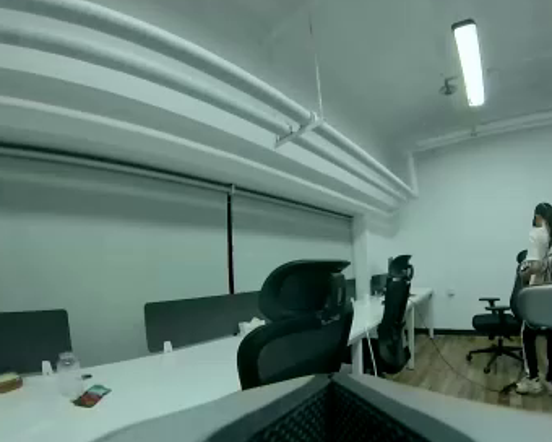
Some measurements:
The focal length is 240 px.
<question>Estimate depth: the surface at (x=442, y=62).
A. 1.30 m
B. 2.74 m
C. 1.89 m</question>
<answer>C</answer>
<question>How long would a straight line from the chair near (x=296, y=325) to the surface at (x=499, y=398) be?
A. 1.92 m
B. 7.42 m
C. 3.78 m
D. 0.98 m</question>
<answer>A</answer>
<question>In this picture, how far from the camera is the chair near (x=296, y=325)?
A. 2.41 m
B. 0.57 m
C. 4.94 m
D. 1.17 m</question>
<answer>B</answer>
